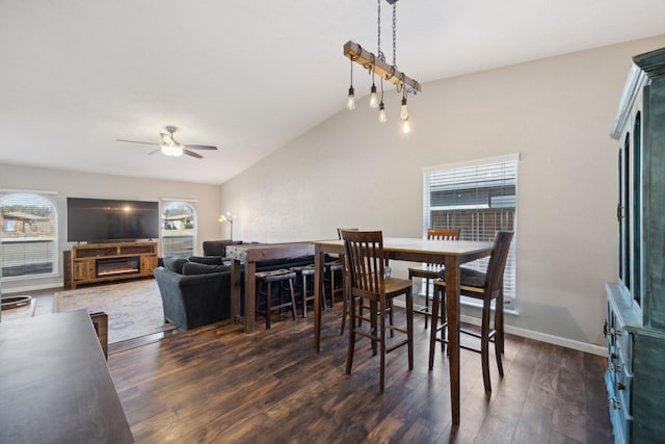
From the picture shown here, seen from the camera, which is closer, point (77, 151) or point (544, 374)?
point (544, 374)

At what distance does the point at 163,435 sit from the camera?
5.41 ft

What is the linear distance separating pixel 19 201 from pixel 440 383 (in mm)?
7930

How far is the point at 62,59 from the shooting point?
9.68 ft

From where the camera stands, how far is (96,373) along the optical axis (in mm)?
819

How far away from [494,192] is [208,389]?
11.5ft

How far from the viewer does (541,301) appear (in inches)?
120

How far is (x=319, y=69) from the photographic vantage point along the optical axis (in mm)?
3723

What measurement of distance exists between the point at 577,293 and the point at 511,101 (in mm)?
2177

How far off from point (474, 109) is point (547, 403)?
10.1 ft

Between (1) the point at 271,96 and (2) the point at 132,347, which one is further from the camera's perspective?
(1) the point at 271,96

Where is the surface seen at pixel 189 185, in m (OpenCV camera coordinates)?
(-4.01, -1.02, 7.89)

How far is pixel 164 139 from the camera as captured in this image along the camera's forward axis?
4375 millimetres

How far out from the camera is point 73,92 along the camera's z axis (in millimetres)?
3469

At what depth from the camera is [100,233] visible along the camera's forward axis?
6250 millimetres

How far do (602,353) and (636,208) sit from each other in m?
2.11

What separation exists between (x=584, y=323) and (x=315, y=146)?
15.5 ft

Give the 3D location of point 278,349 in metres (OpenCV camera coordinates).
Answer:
(-0.52, 1.24, 2.72)

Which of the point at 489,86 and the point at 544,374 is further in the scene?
the point at 489,86

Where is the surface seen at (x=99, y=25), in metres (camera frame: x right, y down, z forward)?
(-2.17, -1.83, 2.62)

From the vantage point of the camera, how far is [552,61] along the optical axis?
294cm

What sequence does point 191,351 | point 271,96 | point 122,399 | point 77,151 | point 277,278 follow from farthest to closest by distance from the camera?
point 77,151, point 271,96, point 277,278, point 191,351, point 122,399

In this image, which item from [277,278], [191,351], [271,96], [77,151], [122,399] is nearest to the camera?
[122,399]
